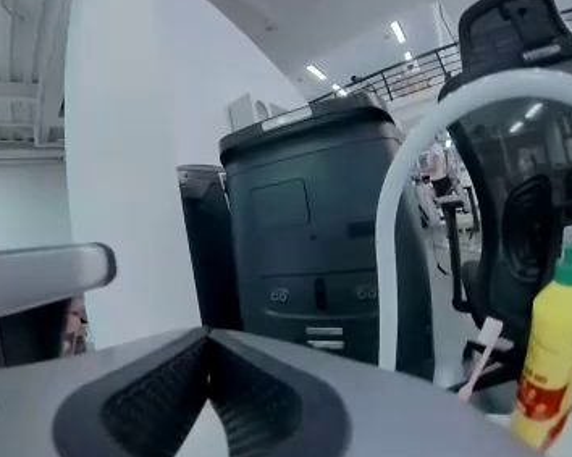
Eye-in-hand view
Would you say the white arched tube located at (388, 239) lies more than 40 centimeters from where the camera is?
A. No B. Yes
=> A
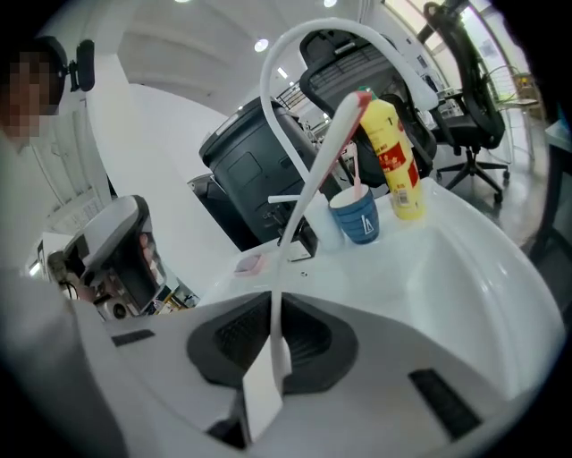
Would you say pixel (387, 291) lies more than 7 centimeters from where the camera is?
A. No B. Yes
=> B
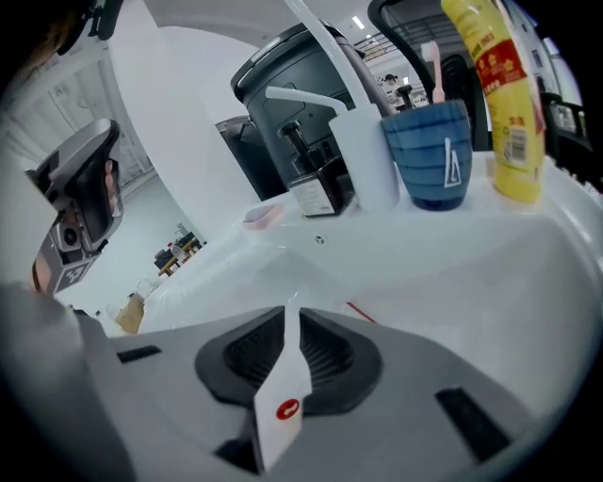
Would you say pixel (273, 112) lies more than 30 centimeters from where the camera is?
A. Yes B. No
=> A
